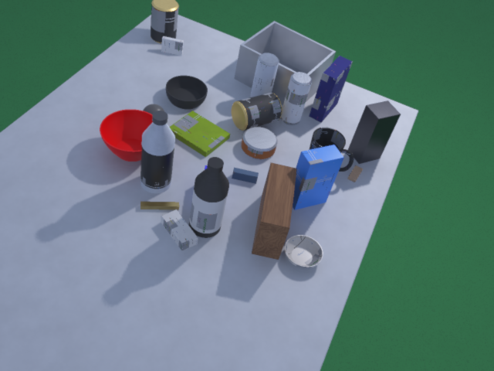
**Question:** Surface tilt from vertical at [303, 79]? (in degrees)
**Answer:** 87°

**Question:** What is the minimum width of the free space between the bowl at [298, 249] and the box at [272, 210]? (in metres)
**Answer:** 0.007m

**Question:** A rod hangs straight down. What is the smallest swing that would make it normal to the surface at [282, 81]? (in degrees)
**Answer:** 90°

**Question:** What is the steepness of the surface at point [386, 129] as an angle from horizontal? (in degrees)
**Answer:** 90°

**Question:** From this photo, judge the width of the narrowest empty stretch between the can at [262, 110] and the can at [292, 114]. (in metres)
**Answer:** 0.016m

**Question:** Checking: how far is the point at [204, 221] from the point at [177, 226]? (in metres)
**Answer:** 0.060m

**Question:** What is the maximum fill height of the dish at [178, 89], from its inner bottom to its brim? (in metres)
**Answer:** 0.032m

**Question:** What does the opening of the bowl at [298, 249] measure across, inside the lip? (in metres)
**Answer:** 0.077m

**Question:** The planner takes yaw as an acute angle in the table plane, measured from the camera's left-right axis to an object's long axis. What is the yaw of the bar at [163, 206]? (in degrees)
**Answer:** 7°

